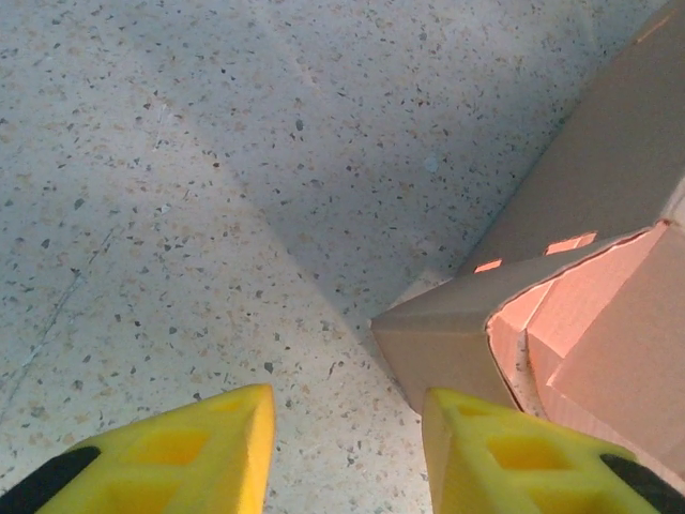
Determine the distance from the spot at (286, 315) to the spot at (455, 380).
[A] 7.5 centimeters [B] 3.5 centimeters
A
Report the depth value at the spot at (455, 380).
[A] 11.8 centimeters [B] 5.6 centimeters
A
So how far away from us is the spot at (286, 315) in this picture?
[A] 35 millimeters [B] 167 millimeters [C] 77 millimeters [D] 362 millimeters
B
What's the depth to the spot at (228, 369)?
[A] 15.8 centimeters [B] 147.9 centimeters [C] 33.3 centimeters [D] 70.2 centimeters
A
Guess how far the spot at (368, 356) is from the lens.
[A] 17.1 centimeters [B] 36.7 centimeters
A
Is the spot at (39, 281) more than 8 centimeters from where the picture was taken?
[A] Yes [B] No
A
